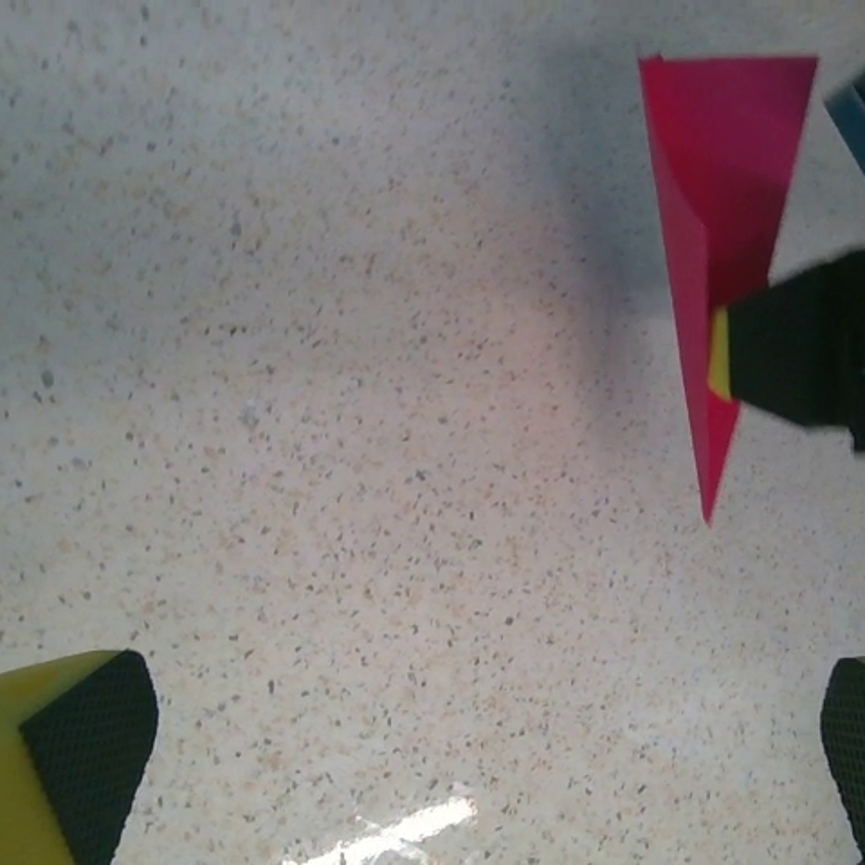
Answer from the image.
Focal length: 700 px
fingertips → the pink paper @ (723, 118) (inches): 10.0
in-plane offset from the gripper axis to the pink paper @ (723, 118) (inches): right: 3.5, then up: 2.3
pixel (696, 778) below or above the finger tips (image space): below
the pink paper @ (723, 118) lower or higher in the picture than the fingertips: higher
